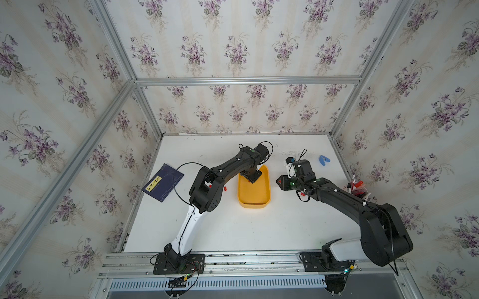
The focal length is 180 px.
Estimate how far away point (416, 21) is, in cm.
70.5
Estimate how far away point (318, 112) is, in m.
1.159
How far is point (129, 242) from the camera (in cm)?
81.1
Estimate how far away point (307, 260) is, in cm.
75.0
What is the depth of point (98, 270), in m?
0.729
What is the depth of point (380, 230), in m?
0.432
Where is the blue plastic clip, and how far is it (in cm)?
(321, 158), 108.5 cm
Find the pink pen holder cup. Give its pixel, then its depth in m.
(359, 189), 0.861 m
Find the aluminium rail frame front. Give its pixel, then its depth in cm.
(279, 275), 72.7 cm
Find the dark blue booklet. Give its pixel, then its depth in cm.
(159, 186), 95.9 cm
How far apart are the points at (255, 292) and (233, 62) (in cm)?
102.2
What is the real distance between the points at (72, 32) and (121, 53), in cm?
21.4
